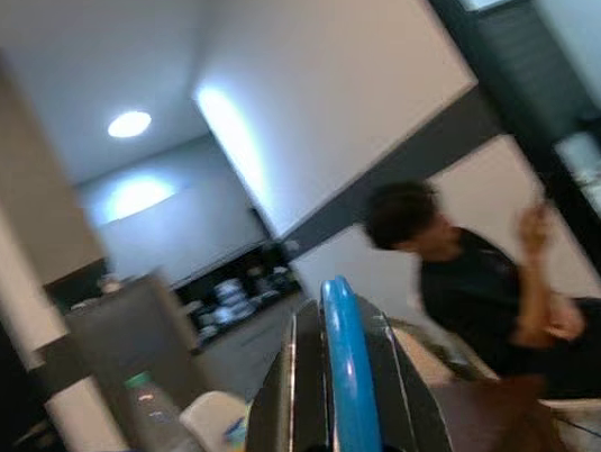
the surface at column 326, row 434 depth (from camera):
0.068 metres.
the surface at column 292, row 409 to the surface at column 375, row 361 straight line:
0.017 metres.
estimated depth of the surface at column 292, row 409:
0.074 metres.
